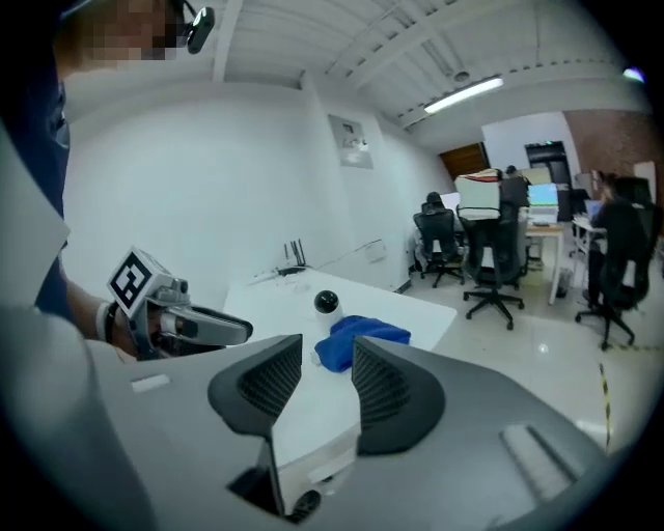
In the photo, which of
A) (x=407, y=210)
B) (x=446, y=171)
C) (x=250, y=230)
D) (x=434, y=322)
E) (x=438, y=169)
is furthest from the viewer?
(x=446, y=171)

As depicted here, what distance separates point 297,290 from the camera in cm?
75.0

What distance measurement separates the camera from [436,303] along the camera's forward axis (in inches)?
58.76

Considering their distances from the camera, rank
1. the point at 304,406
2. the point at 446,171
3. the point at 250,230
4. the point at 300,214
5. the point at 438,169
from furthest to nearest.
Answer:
the point at 446,171
the point at 438,169
the point at 300,214
the point at 250,230
the point at 304,406

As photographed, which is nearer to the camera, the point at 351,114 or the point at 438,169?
the point at 351,114

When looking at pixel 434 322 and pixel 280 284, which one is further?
pixel 280 284

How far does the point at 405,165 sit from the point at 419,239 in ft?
4.184

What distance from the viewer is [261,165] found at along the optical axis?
112.0cm

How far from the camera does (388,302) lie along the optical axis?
0.475m

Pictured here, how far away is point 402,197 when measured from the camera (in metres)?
2.141

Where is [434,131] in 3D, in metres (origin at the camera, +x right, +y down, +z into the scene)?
(2.045, -2.503, 2.195)

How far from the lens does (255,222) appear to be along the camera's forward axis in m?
1.143

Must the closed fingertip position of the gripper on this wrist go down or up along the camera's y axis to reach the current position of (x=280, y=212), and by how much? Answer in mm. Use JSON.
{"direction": "up", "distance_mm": 450}

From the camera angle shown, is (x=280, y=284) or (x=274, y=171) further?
(x=274, y=171)

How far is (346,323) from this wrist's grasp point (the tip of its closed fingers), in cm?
27.5

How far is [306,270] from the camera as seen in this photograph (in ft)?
3.648

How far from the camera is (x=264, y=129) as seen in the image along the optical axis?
1083 millimetres

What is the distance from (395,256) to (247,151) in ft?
6.019

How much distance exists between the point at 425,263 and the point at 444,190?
2.900 meters

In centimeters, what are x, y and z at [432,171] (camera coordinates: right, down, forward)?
(236.1, -202.1, 293.8)

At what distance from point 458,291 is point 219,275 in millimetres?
2392

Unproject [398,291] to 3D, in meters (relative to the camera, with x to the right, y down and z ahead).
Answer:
(0.879, 0.402, 1.854)

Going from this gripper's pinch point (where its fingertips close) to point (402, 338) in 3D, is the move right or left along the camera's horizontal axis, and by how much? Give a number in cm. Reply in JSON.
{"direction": "right", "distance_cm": 15.2}

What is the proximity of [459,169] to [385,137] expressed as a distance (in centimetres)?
338.0

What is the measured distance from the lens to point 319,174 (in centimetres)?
141.3

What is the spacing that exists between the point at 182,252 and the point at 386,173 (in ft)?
6.977

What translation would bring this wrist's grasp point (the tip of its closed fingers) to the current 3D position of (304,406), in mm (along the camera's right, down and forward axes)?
(-33, 189, 96)
